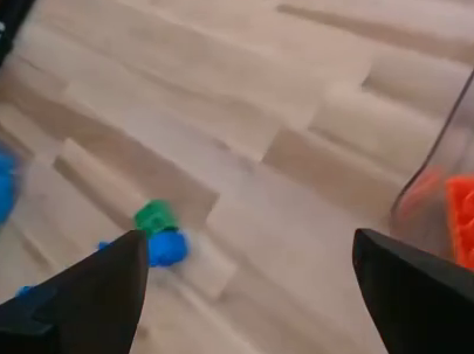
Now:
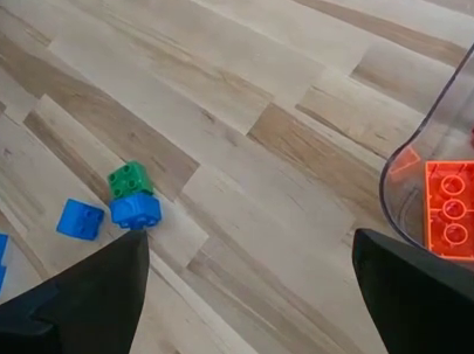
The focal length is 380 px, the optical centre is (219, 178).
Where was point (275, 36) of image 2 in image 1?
[279, 56]
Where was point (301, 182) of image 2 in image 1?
[321, 206]
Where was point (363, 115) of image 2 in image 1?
[378, 129]
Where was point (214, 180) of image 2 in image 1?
[235, 210]
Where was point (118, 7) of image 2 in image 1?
[125, 44]
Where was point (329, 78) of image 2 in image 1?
[339, 94]
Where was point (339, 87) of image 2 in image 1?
[350, 101]
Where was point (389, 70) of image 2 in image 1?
[400, 79]
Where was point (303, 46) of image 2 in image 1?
[309, 62]
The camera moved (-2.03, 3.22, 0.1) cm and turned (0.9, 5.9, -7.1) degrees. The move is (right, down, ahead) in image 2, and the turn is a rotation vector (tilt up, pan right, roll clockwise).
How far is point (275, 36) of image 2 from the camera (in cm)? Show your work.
In image 1: (279, 56)
Lens distortion: small
Without the rotation = (279, 56) rotated by (-0.9, -5.9, 7.1) degrees = (253, 70)
Disparity in y = 70 - 36 = 34 px
Pixels from centre = 70 - 178 = -108 px
Depth = (focal length · move down - pixels from centre · move ahead) / disparity = (380 · 3.22 - (-108) · 0.1) / 34 = (1223.6 - (-10.8)) / 34 = 1234.4 / 34 = 36.3 cm
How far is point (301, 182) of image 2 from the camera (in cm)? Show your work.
In image 1: (321, 206)
Lens distortion: small
Without the rotation = (321, 206) rotated by (-0.9, -5.9, 7.1) degrees = (276, 221)
Disparity in y = 221 - 182 = 39 px
Pixels from centre = 221 - 178 = 43 px
Depth = (focal length · move down - pixels from centre · move ahead) / disparity = (380 · 3.22 - 43 · 0.1) / 39 = (1223.6 - 4.3) / 39 = 1219.3 / 39 = 31.3 cm
